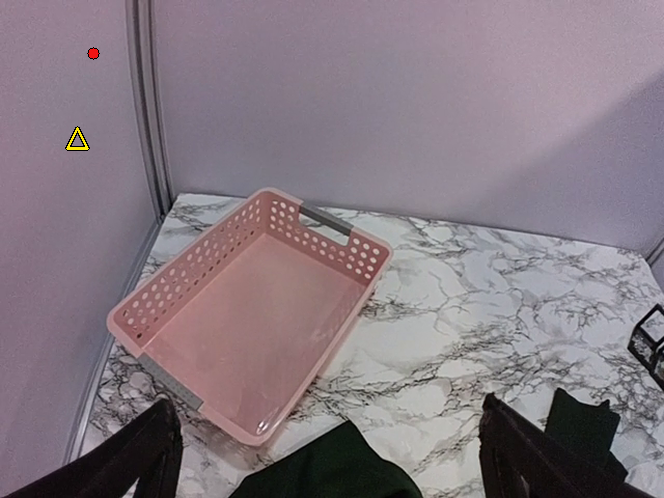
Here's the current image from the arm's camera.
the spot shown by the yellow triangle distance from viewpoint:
0.320 meters
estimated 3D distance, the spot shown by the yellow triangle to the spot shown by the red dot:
0.105 meters
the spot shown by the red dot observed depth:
0.310 meters
